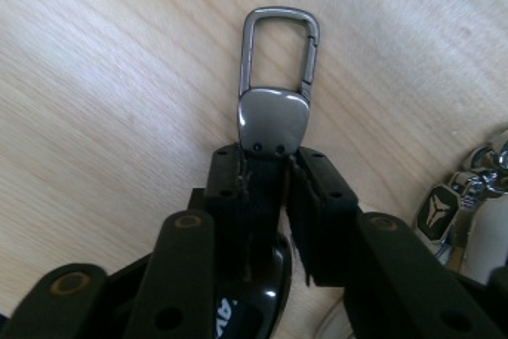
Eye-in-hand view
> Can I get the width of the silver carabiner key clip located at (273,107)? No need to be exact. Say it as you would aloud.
Twenty-one millimetres
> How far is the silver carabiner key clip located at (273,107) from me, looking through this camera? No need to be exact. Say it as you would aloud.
Eighty-one millimetres
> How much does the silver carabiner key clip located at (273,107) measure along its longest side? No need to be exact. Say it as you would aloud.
Forty-three millimetres
